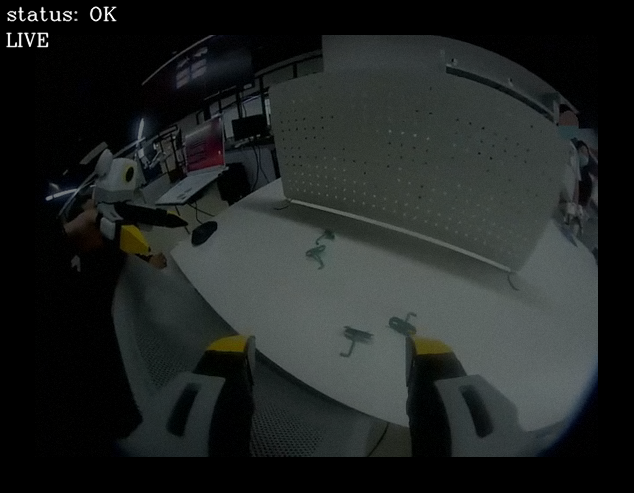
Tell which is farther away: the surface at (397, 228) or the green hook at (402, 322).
The surface at (397, 228).
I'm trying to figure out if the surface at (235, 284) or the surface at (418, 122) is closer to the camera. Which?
The surface at (418, 122).
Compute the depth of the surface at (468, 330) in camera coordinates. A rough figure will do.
22 cm.
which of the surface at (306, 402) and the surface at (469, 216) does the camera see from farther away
The surface at (469, 216).
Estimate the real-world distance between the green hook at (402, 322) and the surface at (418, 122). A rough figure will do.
35 cm.
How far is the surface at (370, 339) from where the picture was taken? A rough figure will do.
24 cm.
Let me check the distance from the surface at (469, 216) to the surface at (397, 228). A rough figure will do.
18 cm.
